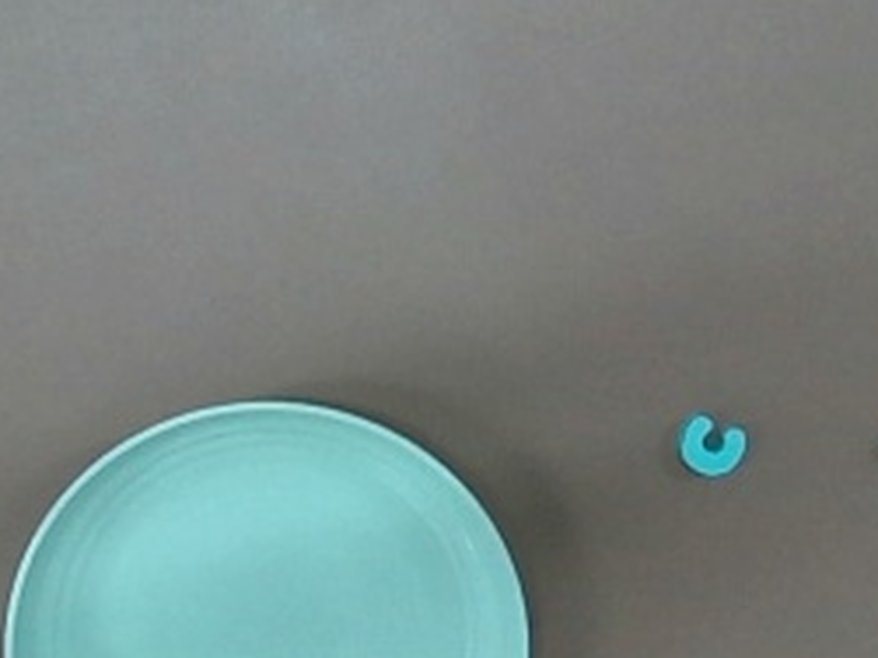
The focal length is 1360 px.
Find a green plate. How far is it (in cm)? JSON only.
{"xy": [271, 638], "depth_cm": 53.2}
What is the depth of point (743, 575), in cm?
54.0
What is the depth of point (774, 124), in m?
0.52
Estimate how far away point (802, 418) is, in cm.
53.3
